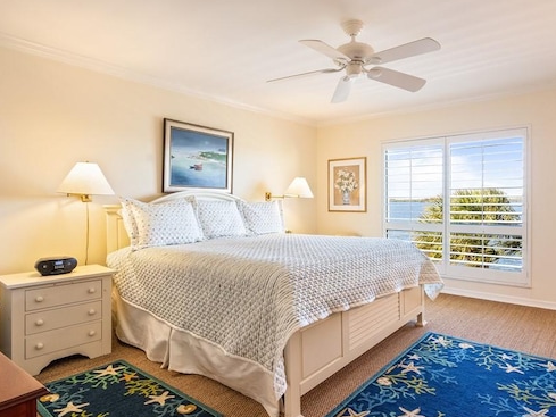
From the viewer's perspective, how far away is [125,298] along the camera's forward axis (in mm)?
3052

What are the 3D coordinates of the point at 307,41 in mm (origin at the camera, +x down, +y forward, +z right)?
(-996, 2090, 180)

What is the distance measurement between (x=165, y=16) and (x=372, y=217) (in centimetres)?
374

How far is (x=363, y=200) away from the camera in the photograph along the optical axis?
207 inches

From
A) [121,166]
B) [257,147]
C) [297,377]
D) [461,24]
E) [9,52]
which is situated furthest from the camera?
[257,147]

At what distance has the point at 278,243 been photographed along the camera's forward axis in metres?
3.09

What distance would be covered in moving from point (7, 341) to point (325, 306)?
222 centimetres

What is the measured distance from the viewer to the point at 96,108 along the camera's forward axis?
3426 millimetres

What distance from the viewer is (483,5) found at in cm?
215

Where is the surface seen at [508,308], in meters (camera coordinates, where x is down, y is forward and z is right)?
(1.11, 3.78, 2.56)

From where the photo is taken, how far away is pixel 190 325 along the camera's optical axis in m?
2.44

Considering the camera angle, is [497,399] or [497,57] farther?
[497,57]

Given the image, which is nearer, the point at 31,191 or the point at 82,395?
the point at 82,395

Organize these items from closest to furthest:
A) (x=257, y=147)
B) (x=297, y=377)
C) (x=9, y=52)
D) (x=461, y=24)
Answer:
(x=297, y=377), (x=461, y=24), (x=9, y=52), (x=257, y=147)

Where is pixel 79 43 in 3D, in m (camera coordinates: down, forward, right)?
(-1.33, 2.97, -1.58)

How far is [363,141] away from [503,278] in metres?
2.59

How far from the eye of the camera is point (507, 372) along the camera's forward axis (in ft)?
7.86

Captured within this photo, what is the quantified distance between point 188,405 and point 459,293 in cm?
356

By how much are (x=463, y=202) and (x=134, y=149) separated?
3809mm

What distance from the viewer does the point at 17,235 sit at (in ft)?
9.93

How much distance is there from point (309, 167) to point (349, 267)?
348cm

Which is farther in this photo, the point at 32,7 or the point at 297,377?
the point at 32,7

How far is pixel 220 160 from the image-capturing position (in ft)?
14.3
